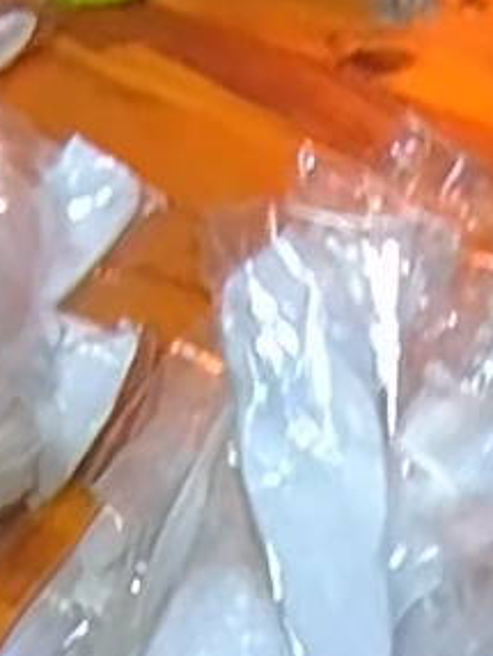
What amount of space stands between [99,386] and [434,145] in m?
0.126

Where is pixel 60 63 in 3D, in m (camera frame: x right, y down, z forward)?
(-0.071, -0.100, 0.510)

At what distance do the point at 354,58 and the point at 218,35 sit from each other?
0.054 m

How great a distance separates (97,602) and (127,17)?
279 mm

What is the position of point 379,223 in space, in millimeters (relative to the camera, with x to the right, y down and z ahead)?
(29, -23, 288)

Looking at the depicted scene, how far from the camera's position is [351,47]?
524mm

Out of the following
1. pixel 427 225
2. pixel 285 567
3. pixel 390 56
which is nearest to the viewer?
pixel 285 567

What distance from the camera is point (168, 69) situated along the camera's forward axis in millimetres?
520

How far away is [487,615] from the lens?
306 millimetres

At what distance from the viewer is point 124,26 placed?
1.734ft

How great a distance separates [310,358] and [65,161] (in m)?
0.180

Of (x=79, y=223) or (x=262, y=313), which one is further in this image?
(x=79, y=223)

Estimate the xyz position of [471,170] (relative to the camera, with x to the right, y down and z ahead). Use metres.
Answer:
(0.068, -0.048, 0.405)

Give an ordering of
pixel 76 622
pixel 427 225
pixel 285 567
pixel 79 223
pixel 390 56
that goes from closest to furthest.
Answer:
pixel 285 567
pixel 76 622
pixel 427 225
pixel 79 223
pixel 390 56

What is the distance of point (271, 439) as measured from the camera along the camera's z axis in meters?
0.287

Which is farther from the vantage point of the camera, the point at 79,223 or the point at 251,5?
the point at 251,5

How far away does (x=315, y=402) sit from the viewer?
0.954 ft

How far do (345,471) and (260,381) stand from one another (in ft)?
0.090

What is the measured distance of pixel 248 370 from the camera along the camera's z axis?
290 mm

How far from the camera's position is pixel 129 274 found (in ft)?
1.494

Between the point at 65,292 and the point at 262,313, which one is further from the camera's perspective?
the point at 65,292

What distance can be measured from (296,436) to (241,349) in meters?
0.023

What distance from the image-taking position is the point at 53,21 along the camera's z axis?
52.2cm
